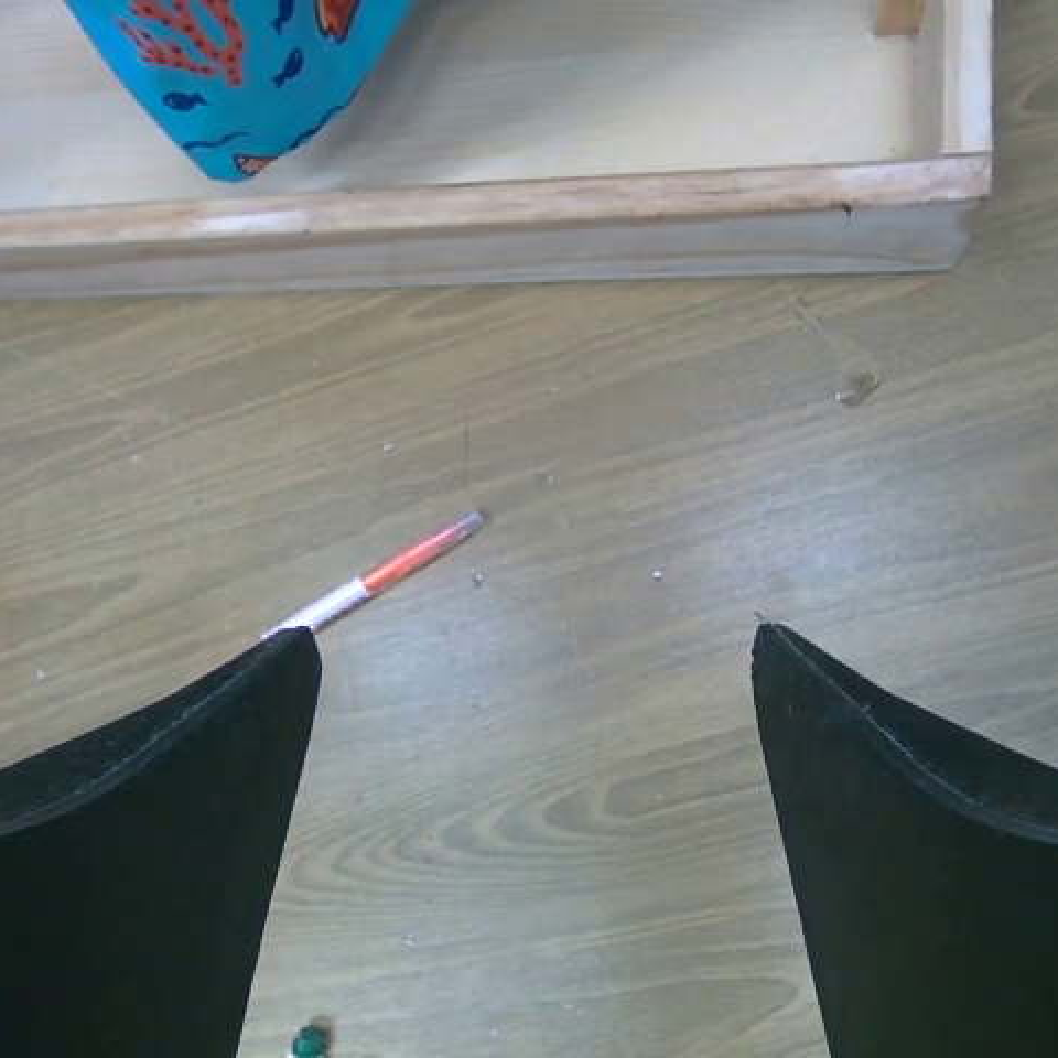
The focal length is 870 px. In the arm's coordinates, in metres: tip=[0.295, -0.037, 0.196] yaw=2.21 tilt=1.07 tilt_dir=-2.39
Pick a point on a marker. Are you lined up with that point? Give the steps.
Marker: pixel (424, 552)
Going straight down, the gripper lands at: (652, 671)
Gap right in the image ≈ -0.089 m
Gap up in the image ≈ 0.048 m
Image right, in the arm's axes = (cos(yaw), sin(yaw)) = (cos(2.21), sin(2.21)) = (-0.597, 0.803)
Image up, in the arm's axes = (-sin(yaw), cos(yaw)) = (-0.803, -0.597)
Move = gap right × image right + gap up × image up = -0.089 × (-0.597, 0.803) + 0.048 × (-0.803, -0.597) = (0.015, -0.100) m
Target = tip + move = (0.295, -0.037) + (0.015, -0.100) = (0.310, -0.137) m
Distance to move = √(0.015² + (-0.100)²) = 0.101 m
Lined up (within 0.02 m)? 0.101 ≥ 0.02, so no
